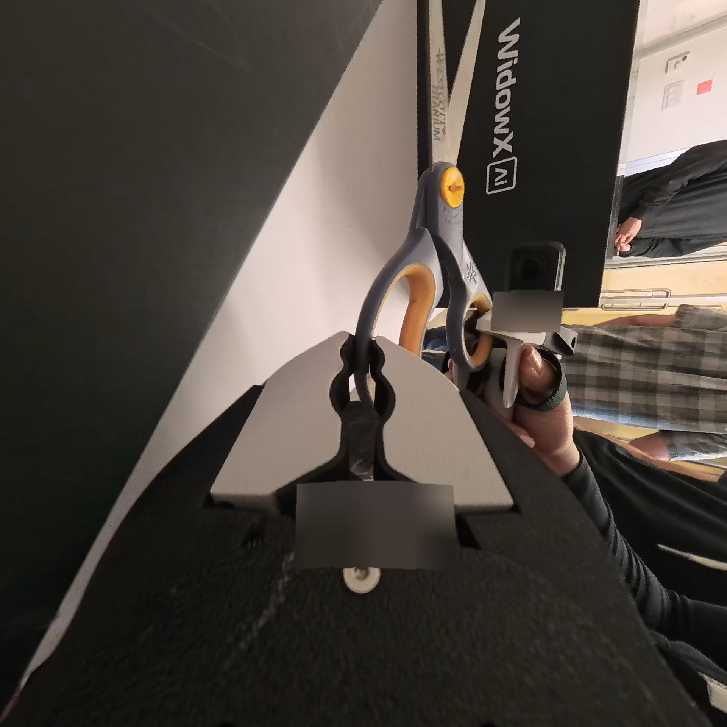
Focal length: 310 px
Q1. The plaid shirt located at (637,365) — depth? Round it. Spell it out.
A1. One hundred forty-three centimetres

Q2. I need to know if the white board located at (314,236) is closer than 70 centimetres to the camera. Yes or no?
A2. Yes

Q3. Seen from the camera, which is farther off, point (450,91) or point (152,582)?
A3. Point (450,91)

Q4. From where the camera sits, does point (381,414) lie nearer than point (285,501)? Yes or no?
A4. No

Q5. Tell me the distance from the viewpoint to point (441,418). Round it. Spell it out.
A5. Eight centimetres

